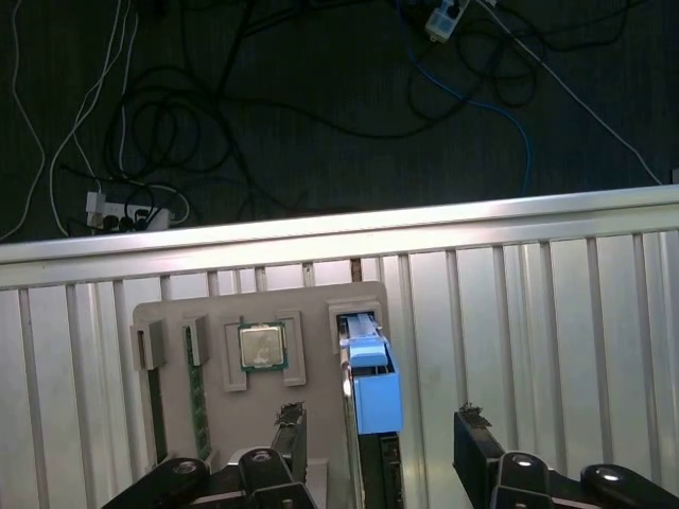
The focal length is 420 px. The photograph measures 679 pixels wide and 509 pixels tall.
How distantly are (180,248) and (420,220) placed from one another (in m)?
0.199

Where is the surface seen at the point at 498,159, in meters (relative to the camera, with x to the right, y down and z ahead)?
(0.437, -0.275, 1.151)

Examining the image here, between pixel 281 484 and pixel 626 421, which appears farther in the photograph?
pixel 626 421

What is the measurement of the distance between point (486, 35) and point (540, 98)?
228 mm

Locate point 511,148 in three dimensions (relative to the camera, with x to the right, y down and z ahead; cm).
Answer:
(47.6, -30.5, 115.2)

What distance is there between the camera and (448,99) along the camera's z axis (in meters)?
1.146

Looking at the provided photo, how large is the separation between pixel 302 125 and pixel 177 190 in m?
0.385

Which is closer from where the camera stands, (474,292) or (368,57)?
(474,292)

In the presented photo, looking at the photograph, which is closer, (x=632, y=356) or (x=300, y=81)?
(x=632, y=356)

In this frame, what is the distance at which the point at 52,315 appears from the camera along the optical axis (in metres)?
0.343

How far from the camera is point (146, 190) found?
1.147 m

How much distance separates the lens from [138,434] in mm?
345

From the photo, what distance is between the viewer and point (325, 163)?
1.142 meters

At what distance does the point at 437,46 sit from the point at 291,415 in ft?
4.010

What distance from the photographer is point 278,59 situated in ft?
3.716

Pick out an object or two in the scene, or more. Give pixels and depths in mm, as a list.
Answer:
- processor chip [261, 346]: 327 mm
- disk [369, 385]: 189 mm
- grey fixture tray [317, 308]: 340 mm
- memory stick [194, 393]: 318 mm

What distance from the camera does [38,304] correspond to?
34.3cm

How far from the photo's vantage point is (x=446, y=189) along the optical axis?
3.772ft
